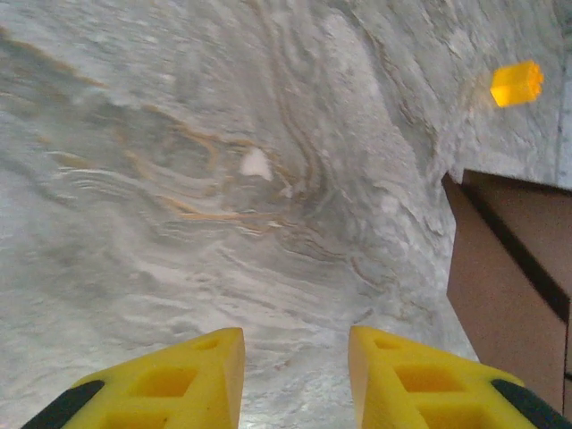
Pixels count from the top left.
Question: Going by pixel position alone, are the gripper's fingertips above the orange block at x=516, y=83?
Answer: no

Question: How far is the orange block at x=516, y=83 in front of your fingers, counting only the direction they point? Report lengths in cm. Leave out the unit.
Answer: 35.1

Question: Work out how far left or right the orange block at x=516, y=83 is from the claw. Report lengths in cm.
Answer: right by 24.9

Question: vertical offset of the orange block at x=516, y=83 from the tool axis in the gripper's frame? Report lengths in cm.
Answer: up by 3.7

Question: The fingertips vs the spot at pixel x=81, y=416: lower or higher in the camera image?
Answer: higher

